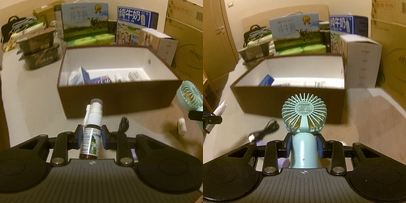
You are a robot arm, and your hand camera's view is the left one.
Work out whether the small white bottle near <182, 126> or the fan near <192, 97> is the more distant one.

The small white bottle.

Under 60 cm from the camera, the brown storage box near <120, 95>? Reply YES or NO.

YES.

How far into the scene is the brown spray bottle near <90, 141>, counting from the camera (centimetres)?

About 12.7 cm.

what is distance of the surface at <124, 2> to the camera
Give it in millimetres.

About 985 mm.

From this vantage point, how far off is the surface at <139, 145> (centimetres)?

About 8.4 cm.

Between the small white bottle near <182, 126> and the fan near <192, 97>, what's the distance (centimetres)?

About 14.8 cm.

